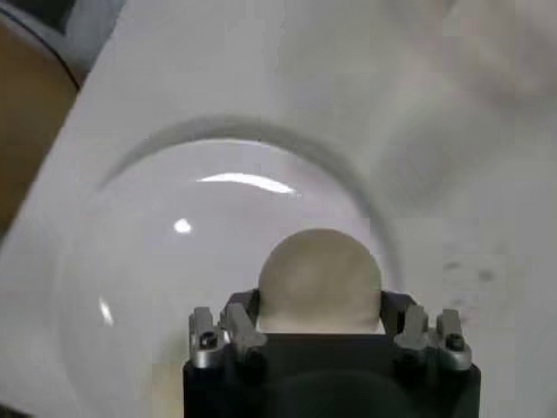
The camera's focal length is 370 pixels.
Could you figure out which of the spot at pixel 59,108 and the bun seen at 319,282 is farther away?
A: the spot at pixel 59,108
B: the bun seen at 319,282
A: the spot at pixel 59,108
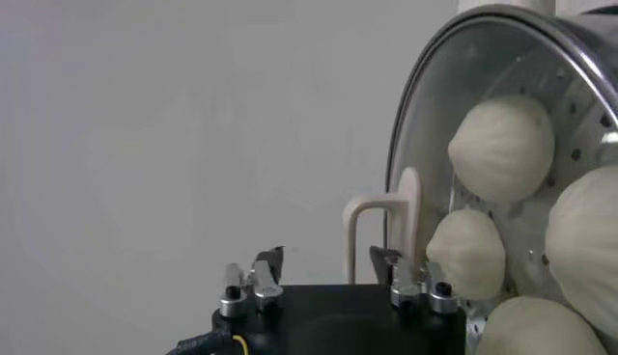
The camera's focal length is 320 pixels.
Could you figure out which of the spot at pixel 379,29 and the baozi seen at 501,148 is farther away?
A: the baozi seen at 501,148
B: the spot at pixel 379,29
B: the spot at pixel 379,29
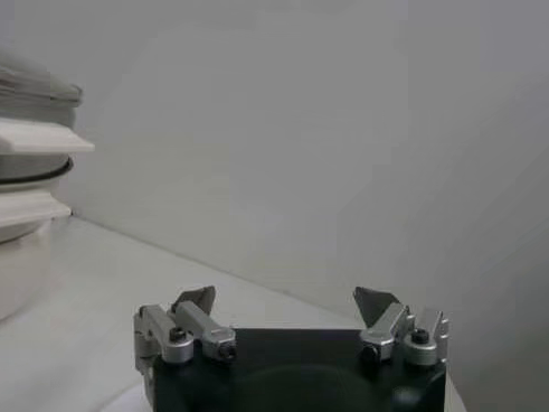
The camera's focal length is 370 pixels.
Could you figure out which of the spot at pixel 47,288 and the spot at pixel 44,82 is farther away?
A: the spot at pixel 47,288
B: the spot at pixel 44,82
A: the spot at pixel 47,288
